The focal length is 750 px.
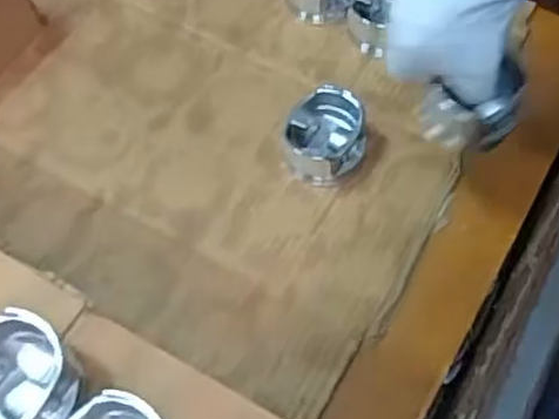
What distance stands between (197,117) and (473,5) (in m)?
0.31

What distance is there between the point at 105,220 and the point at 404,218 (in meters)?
0.26

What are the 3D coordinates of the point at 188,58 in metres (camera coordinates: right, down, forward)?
(-0.089, -0.151, 0.740)

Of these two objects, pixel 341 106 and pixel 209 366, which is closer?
pixel 209 366

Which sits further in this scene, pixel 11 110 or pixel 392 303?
pixel 11 110

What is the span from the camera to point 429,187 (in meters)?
0.66

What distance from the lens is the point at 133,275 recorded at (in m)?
0.63

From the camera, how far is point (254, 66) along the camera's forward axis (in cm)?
72.8

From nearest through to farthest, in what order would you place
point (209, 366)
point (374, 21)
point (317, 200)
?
point (209, 366) < point (317, 200) < point (374, 21)

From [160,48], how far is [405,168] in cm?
27.2

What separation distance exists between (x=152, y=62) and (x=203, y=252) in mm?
211

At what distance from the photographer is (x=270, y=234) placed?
0.65m

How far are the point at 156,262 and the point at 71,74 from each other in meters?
0.21

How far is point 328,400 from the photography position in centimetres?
58.3

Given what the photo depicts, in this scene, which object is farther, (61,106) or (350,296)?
(61,106)

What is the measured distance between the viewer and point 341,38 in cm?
73.1

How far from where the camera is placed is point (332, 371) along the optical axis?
0.59 meters

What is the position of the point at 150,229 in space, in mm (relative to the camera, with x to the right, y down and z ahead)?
(-108, 15, 653)

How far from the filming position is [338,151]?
63.8 centimetres

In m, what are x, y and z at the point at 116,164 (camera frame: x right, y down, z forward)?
(-0.143, -0.042, 0.680)

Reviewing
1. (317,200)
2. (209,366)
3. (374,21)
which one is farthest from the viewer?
(374,21)

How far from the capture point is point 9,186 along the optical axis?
687 millimetres

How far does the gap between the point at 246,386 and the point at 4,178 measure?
0.959ft
